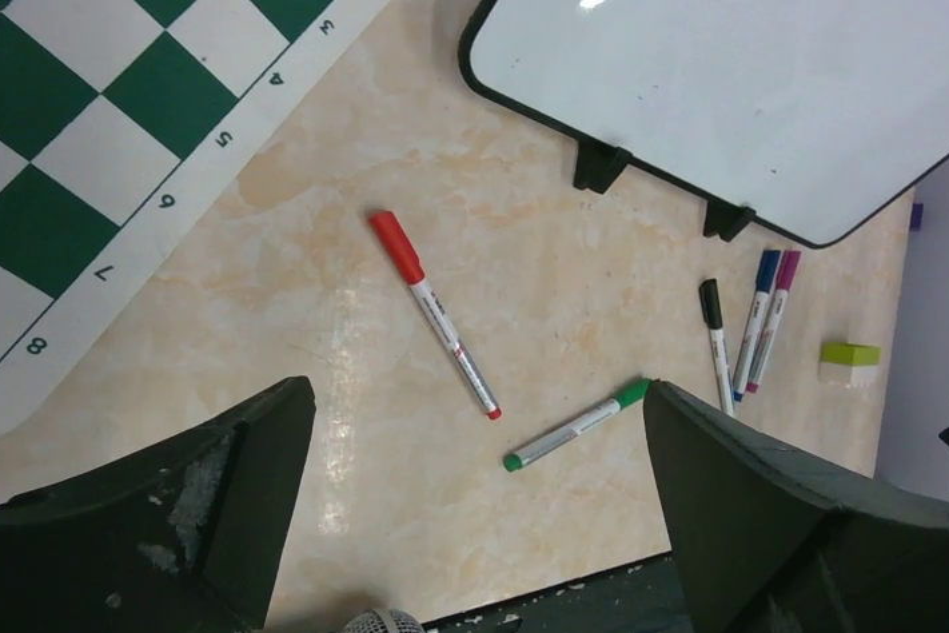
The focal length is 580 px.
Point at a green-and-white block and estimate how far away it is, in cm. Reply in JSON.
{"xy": [848, 361], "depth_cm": 59.0}
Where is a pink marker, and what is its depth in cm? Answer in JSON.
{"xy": [788, 263], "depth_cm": 53.4}
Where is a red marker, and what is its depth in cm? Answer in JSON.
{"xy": [383, 223], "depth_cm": 29.0}
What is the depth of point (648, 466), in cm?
45.2
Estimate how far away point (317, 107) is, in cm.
27.4
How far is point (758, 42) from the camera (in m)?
0.321
